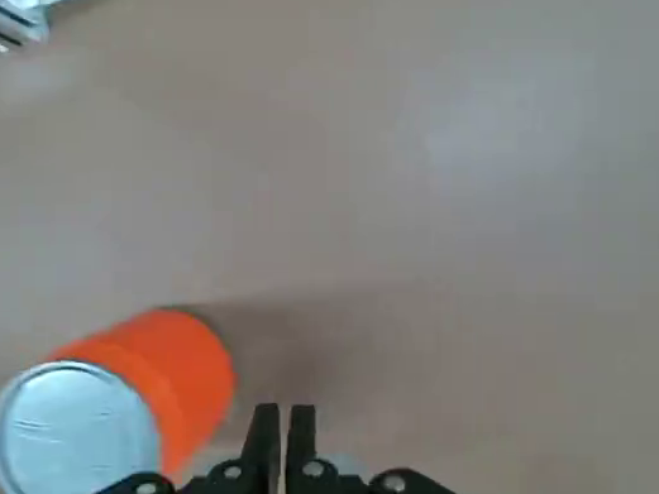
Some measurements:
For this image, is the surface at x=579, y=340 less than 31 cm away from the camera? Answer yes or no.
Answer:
No
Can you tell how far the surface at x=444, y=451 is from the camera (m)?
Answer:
Roughly 0.604 m
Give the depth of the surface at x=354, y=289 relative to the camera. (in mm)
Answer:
Roughly 599 mm
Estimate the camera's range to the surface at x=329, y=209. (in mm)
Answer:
Roughly 594 mm
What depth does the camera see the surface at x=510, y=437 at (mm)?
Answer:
Roughly 594 mm
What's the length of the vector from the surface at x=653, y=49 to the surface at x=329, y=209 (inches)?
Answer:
Roughly 15.5 in
